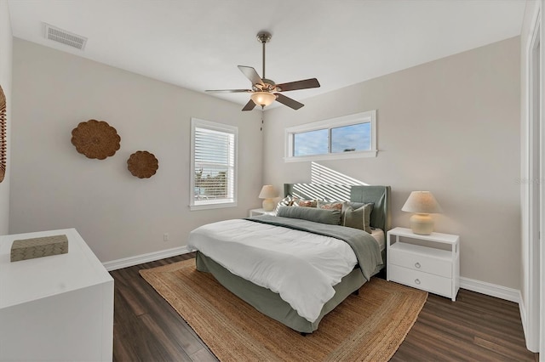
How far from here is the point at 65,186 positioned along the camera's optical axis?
3.04 meters

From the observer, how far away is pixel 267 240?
257 cm

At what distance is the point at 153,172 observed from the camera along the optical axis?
3725 millimetres

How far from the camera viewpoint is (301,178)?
4.69m

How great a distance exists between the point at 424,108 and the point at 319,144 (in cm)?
173

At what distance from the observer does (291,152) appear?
4.96 m

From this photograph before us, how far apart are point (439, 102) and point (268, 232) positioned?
2.72 meters

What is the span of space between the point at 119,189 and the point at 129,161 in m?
0.42

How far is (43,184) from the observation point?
114 inches

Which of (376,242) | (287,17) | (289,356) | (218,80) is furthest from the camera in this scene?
(218,80)

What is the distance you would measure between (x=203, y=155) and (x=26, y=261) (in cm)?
331

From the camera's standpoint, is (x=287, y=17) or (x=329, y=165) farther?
(x=329, y=165)

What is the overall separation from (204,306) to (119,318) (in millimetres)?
754

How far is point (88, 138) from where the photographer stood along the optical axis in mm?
3137

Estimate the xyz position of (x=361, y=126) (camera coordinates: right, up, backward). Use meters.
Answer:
(1.44, 0.89, -3.94)

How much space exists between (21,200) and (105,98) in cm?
157

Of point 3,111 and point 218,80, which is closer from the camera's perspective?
point 3,111

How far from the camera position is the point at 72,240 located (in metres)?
1.78

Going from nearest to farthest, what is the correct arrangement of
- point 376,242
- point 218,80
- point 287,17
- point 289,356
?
point 289,356 < point 287,17 < point 376,242 < point 218,80

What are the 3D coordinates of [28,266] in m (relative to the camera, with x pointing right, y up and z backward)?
(-1.25, -0.44, -1.24)

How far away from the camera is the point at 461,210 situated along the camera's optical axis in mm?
2945

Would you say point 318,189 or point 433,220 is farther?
point 318,189

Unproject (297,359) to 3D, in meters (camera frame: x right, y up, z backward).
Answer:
(0.18, -1.29, -1.75)
